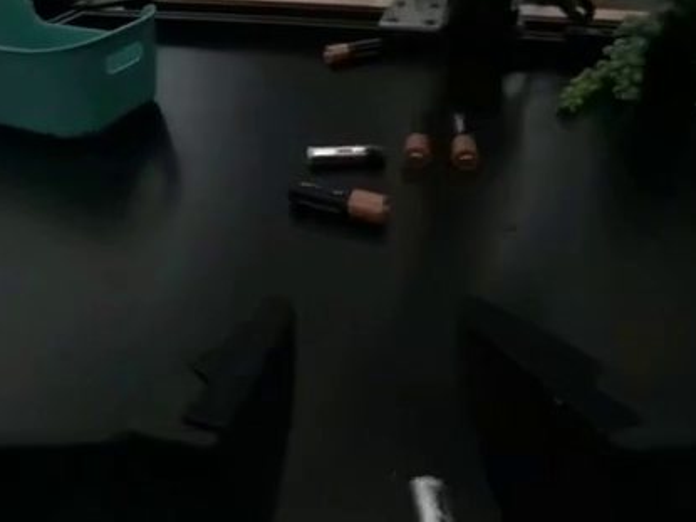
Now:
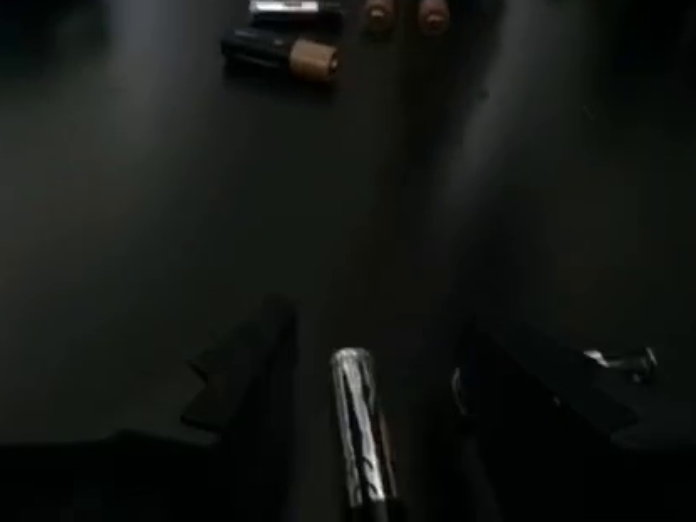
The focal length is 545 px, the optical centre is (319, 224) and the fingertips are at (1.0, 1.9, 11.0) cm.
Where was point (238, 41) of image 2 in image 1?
[303, 190]
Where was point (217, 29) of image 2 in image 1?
[280, 173]
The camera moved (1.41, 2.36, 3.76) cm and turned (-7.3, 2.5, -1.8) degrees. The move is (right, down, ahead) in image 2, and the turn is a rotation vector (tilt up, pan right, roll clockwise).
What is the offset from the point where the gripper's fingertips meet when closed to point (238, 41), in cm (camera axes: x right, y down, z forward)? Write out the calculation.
Match in image 1: (303, 190)
Lens distortion: small
Corrected for the turn = (303, 190) rotated by (7.3, -2.5, 1.8) degrees = (281, 118)
Parallax in y = 118 - 41 = 77 px
Pixels from centre = 118 - 224 = -106 px
Depth = (focal length * move down - pixels from centre * move ahead) / parallax = (545 * 2.36 - (-106) * 3.76) / 77 = (1286.2 - (-398.56)) / 77 = 1684.76 / 77 = 21.9 cm
Right of the camera = (x - centre x) * depth / focal length = (238 - 319) * 21.9 / 545 = -3.3 cm
Down from the camera = (y - centre y) * depth / focal length = (41 - 224) * 21.9 / 545 = -7.4 cm
From the fingertips = (right, down, depth) - fingertips = (-3.3, -7.4, 21.9) - (1.0, 1.9, 11.0) = (-4.3, -9.3, 10.9) cm
If I closed now, would that point be between the fingertips? no
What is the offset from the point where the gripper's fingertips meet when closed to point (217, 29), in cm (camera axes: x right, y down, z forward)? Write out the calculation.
Match in image 1: (280, 173)
Lens distortion: small
Corrected for the turn = (280, 173) rotated by (7.3, -2.5, 1.8) degrees = (258, 100)
Parallax in y = 100 - 29 = 71 px
Pixels from centre = 100 - 224 = -124 px
Depth = (focal length * move down - pixels from centre * move ahead) / parallax = (545 * 2.36 - (-124) * 3.76) / 71 = (1286.2 - (-466.24)) / 71 = 1752.44 / 71 = 24.7 cm
Right of the camera = (x - centre x) * depth / focal length = (217 - 319) * 24.7 / 545 = -4.6 cm
Down from the camera = (y - centre y) * depth / focal length = (29 - 224) * 24.7 / 545 = -8.8 cm
From the fingertips = (right, down, depth) - fingertips = (-4.6, -8.8, 24.7) - (1.0, 1.9, 11.0) = (-5.6, -10.7, 13.7) cm
If I closed now, would that point be between the fingertips? no
